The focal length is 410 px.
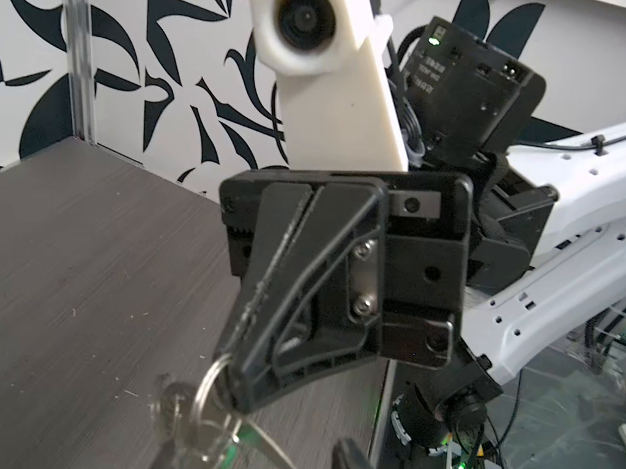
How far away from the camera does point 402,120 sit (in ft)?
0.639

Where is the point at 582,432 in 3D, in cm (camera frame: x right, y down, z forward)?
(34.3, 24.0, 59.0)

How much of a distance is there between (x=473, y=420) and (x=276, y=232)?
1.211 feet

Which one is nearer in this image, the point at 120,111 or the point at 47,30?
the point at 47,30

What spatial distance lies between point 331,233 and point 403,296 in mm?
51

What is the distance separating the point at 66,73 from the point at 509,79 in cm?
84.4

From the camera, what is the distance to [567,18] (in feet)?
1.807

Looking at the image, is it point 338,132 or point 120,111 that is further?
point 120,111

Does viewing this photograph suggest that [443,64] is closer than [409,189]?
No

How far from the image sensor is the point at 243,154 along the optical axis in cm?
77.4

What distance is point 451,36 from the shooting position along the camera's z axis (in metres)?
0.204

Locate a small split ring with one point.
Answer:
(205, 388)

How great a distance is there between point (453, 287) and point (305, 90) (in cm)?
9.0

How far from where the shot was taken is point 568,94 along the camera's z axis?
590 millimetres

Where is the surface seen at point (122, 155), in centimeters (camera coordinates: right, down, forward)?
(-42.9, -16.6, 86.6)

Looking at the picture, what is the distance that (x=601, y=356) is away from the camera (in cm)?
70.0

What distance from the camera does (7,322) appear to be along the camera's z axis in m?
0.455

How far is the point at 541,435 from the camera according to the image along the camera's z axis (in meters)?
0.568
